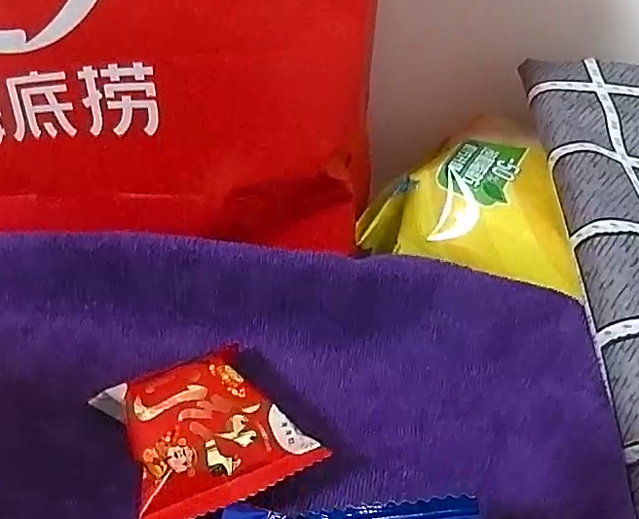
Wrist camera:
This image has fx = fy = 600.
Is point (177, 355) nearer the camera than point (622, 358), or is it the reverse? Answer: point (622, 358)
When you look at this photo, can you tell me which of the two, point (509, 249) or point (596, 437), is positioned farther away from the camera that took it? Answer: point (509, 249)
Could you estimate how far point (310, 495) is from the camera? In millimeters, please. Answer: 168mm
How much distance separates the camera from point (171, 278)? In millimeters, please. Answer: 215mm
